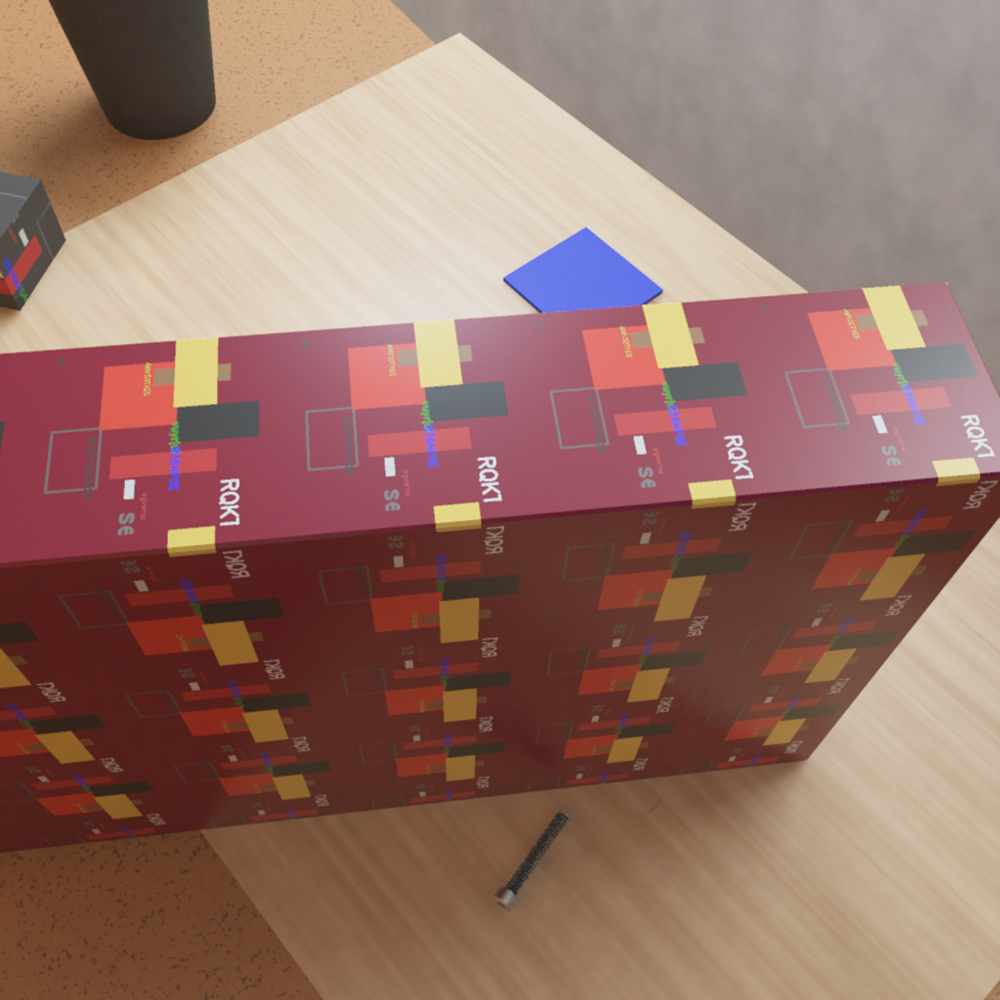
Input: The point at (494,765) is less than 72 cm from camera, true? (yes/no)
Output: Yes.
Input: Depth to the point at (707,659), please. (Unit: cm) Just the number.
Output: 30.2
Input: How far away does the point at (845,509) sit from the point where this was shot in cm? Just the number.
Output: 23.9
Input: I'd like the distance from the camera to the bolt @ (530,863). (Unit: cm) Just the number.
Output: 36.6
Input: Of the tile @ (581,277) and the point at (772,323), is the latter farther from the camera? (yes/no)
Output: No.
